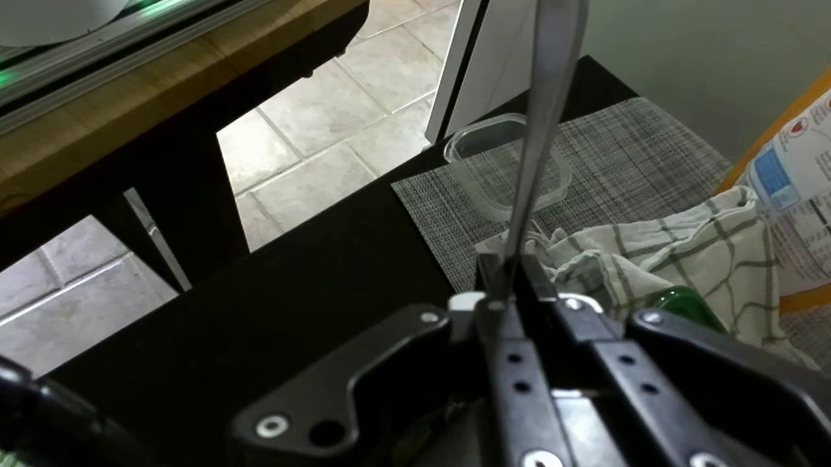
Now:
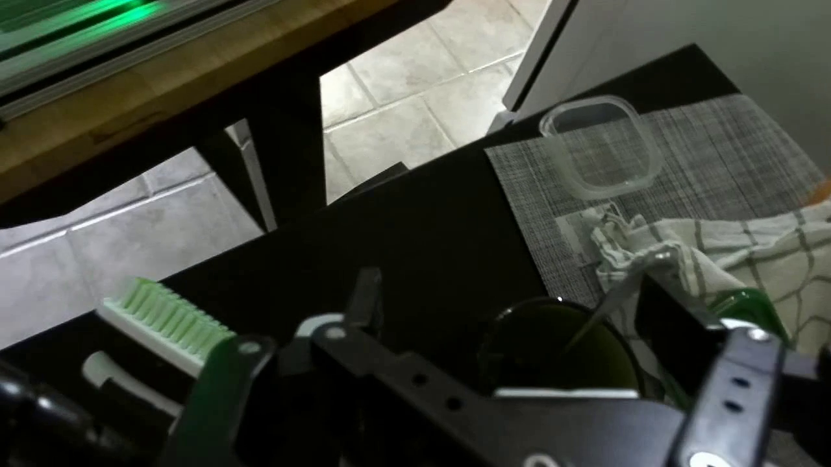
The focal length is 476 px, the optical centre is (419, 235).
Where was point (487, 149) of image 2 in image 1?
[393, 184]
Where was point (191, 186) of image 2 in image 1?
[108, 269]
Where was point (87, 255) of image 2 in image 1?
out of view
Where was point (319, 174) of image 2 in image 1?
[240, 235]
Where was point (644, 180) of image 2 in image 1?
[558, 192]
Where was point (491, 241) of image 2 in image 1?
[410, 280]
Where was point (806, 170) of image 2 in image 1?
[713, 160]
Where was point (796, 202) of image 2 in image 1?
[710, 192]
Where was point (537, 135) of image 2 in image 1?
[444, 162]
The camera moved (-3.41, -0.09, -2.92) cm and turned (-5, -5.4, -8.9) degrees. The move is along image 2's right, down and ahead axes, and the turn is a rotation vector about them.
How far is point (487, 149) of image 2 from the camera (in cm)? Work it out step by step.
In image 1: (393, 184)
Lens distortion: small
With the camera's turn undone = (393, 184) rotated by (5, 5.4, 8.9) degrees = (449, 142)
Disparity in x = 449 - 487 = -38 px
Pixels from centre = 449 - 419 = 30 px
Depth = (focal length × move right - pixels from centre × move ahead) / disparity = (476 × (-3.41) - 30 × (-2.92)) / (-38) = (-1623.16 - (-87.6)) / (-38) = -1535.56 / (-38) = 40.4 cm
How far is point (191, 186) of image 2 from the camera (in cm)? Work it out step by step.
In image 1: (108, 269)
Lens distortion: small
With the camera's turn undone = (108, 269) rotated by (5, 5.4, 8.9) degrees = (170, 184)
Disparity in x = 170 - 191 = -21 px
Pixels from centre = 170 - 419 = -249 px
Depth = (focal length × move right - pixels from centre × move ahead) / disparity = (476 × (-3.41) - (-249) × (-2.92)) / (-21) = (-1623.16 - 727.08) / (-21) = -2350.24 / (-21) = 111.9 cm
